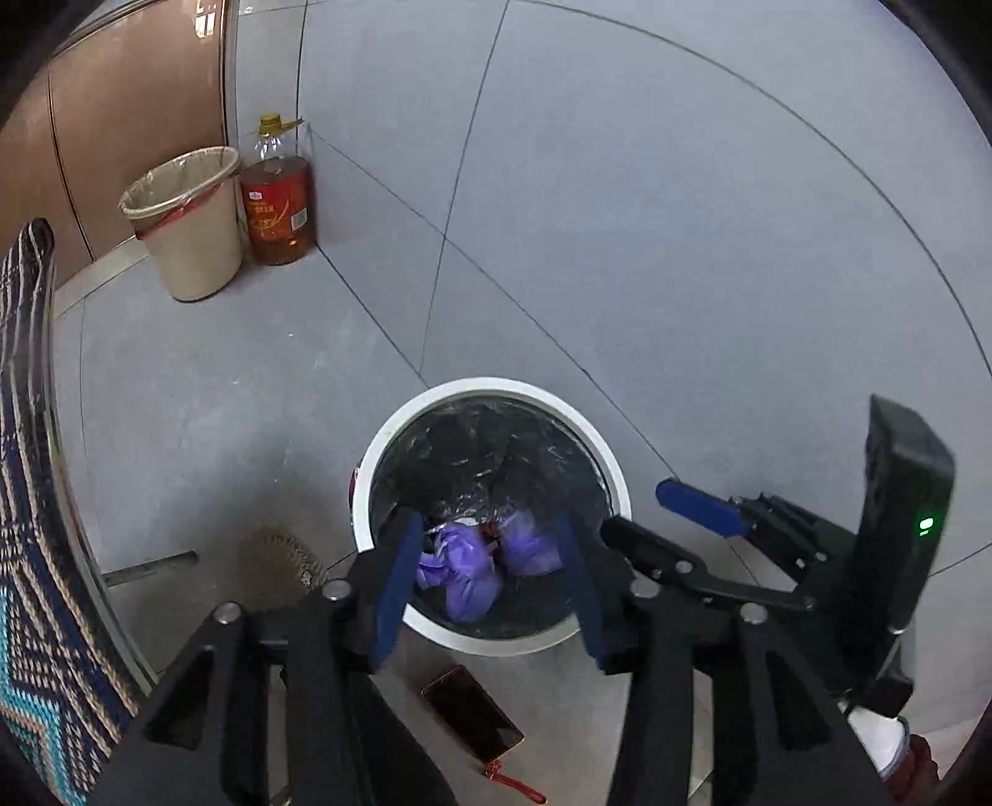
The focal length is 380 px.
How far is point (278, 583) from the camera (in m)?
0.449
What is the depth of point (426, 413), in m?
0.342
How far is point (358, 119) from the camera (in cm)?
41.9
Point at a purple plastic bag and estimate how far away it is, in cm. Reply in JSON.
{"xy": [528, 552], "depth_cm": 42.3}
